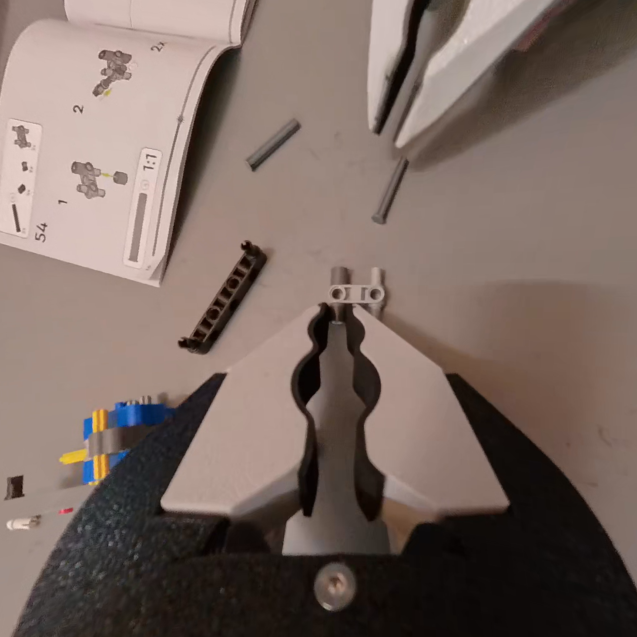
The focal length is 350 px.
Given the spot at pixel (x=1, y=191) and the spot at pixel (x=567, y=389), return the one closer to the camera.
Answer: spot at pixel (x=567, y=389)
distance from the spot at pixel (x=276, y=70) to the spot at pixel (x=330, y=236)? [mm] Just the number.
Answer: 92
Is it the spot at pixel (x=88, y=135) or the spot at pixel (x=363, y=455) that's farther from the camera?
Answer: spot at pixel (x=88, y=135)
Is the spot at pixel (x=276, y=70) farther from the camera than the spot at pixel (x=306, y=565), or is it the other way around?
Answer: spot at pixel (x=276, y=70)
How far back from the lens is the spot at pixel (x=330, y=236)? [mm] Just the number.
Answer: 164
